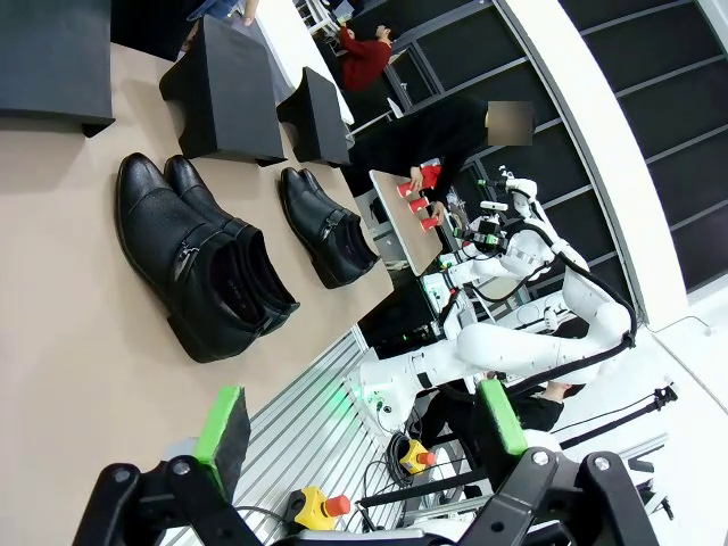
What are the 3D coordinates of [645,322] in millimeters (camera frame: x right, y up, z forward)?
(3268, -494, 3986)

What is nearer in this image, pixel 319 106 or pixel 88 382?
pixel 88 382

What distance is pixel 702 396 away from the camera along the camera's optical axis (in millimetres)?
2444

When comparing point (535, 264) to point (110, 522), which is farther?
point (535, 264)

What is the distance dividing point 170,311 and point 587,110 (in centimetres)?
459.5

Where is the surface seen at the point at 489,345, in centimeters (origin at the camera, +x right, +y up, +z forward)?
(29.8, -15.4, 93.3)

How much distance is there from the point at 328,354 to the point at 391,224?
1.210m

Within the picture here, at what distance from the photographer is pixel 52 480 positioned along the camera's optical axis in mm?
239

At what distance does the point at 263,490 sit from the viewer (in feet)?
2.062

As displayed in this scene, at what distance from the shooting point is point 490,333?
0.946m

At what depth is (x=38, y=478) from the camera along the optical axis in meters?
0.228

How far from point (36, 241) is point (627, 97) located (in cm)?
482.9

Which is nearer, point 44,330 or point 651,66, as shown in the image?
point 44,330

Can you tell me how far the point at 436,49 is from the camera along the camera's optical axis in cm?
426.8

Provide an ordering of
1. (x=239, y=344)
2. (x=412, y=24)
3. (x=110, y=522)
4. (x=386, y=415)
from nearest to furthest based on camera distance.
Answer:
(x=110, y=522), (x=239, y=344), (x=386, y=415), (x=412, y=24)

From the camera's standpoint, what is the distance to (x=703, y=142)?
3212 millimetres

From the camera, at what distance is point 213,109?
0.549 m

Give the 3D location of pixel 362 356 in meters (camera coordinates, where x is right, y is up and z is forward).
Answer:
(-0.002, -0.221, 1.175)

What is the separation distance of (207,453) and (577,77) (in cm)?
479.0

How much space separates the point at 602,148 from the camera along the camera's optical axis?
3.776 metres

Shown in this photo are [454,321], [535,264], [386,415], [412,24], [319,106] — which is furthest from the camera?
[412,24]

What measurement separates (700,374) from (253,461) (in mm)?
3773

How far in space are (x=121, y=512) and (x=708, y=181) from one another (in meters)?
5.166
